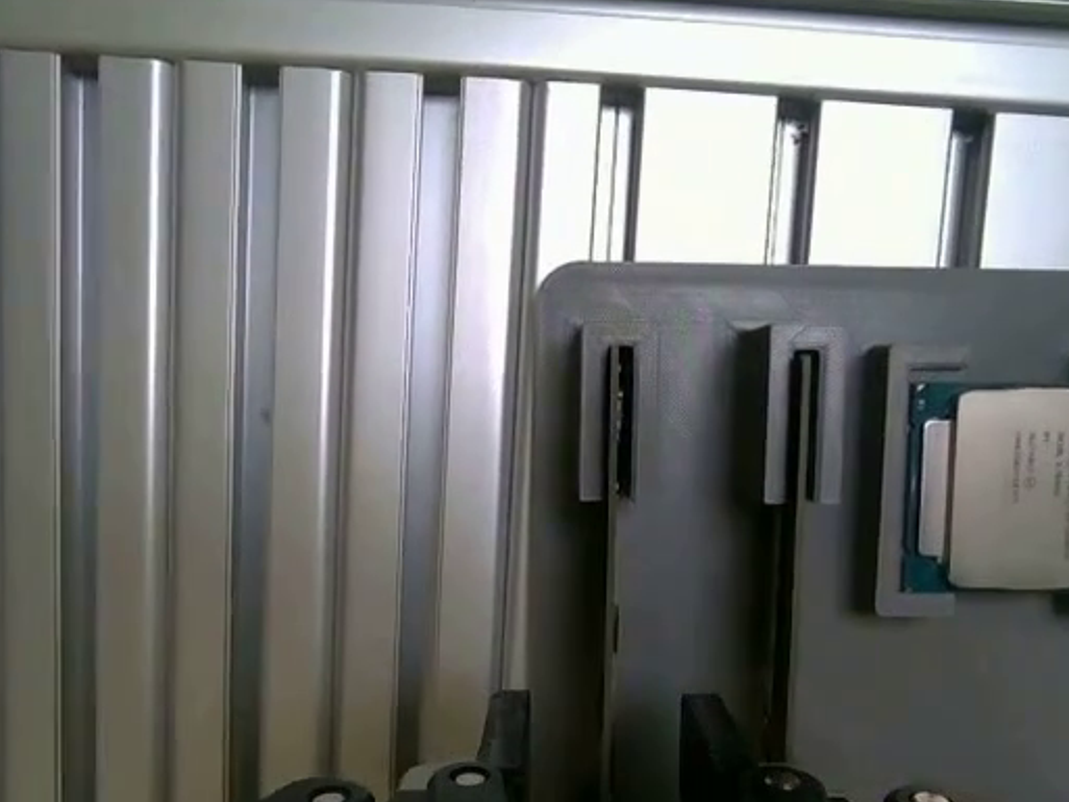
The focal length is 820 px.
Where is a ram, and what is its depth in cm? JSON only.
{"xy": [609, 638], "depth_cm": 18.0}
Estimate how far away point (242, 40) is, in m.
0.180
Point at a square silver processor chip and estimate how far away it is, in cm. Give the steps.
Position in the image: (1026, 486)
Edge pixels: (1045, 589), (1053, 388)
Apparent size = sqrt((1053 - 1045)^2 + (589 - 388)^2) = 201 px
Real size: about 4.2 cm
Distance from the camera = focal length * real size / apparent size = 820 * 4.2 / 201 = 17.1 cm
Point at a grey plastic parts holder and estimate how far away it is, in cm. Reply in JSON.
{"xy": [690, 319], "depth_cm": 17.8}
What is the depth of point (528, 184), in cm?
18.6
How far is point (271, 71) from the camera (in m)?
0.184
